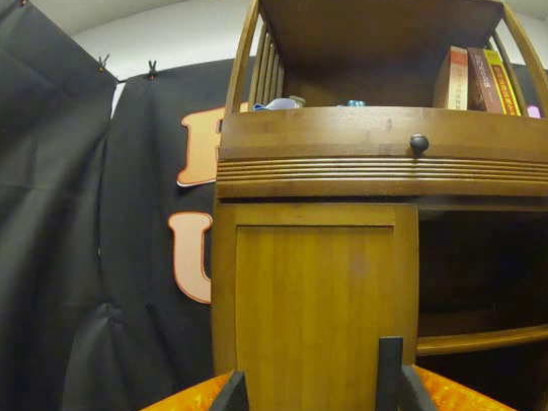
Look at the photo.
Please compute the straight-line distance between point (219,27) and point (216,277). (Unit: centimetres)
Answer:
194.3 cm
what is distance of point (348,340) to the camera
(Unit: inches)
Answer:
Somewhere near 15.0 in.
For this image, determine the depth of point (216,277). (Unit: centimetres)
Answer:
Somewhere near 43.1 cm.
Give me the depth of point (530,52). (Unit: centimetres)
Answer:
It's roughly 44.2 cm from the lens.
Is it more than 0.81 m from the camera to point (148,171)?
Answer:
yep
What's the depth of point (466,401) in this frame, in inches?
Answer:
About 3.6 in.
